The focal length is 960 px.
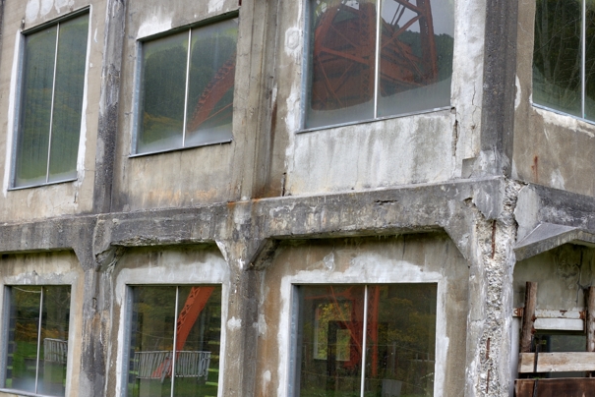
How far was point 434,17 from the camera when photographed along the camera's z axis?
8.47 meters

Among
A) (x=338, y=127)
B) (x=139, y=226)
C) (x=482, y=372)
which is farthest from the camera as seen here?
(x=139, y=226)

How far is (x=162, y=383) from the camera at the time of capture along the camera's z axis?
35.4ft

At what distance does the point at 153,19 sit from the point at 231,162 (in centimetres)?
244

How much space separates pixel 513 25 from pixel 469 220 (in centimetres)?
169

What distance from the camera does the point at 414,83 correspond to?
8.49 meters

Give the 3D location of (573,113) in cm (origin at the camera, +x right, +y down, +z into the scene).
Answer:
(248, -76, 849)

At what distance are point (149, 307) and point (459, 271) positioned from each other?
4508 millimetres

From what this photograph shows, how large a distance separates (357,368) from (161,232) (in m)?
3.16

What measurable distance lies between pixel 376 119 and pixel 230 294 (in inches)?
95.6

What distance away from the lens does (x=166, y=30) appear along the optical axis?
446 inches

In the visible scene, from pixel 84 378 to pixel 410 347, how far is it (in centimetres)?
489

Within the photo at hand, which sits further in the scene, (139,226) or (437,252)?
(139,226)

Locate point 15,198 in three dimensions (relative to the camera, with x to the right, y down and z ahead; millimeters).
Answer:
(-3881, -7, 13571)

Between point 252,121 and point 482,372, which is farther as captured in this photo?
point 252,121

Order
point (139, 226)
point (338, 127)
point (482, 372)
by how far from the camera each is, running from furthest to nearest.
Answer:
1. point (139, 226)
2. point (338, 127)
3. point (482, 372)

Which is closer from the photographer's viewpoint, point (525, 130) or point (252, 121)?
point (525, 130)

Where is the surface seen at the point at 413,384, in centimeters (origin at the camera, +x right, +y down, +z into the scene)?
(98, 158, 810)

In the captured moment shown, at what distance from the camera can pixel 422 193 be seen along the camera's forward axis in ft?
26.4

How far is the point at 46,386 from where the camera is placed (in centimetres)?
1254

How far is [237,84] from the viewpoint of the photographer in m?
10.1

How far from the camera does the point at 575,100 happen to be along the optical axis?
28.0ft

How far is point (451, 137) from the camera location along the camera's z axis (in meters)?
8.05
